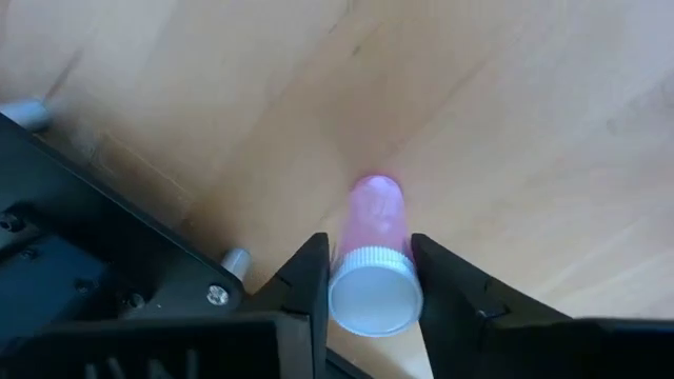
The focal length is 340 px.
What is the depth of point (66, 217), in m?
0.134
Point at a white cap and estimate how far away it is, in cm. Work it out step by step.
Location: (375, 295)
Endpoints: (375, 246), (375, 336)
Apparent size = 336 - 246 = 90 px
Physical size ~ 2.3 cm
Depth = focal length * physical size / apparent size = 340 * 2.3 / 90 = 8.7 cm
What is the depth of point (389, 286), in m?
0.083
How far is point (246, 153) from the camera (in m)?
0.145
